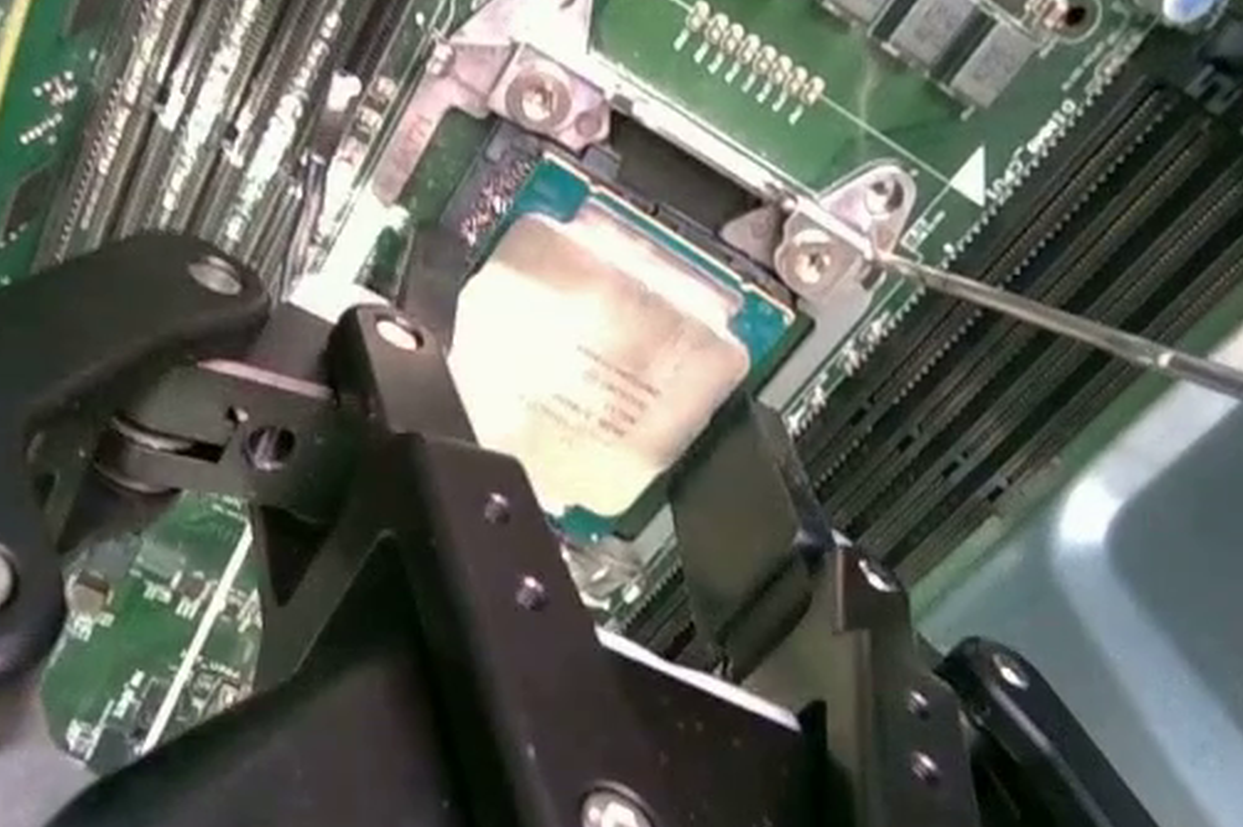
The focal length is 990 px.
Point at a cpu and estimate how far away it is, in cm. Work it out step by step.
Pixel: (595, 362)
Edge pixels: (471, 278), (699, 435)
Size in pixels = sqrt((699 - 471)^2 + (435 - 278)^2) = 277 px
Real size ≈ 4.4 cm
Distance = focal length * real size / size in pixels = 990 * 4.4 / 277 = 15.7 cm
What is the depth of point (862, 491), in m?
0.170
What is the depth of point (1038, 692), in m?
0.113
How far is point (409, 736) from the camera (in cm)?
6.9
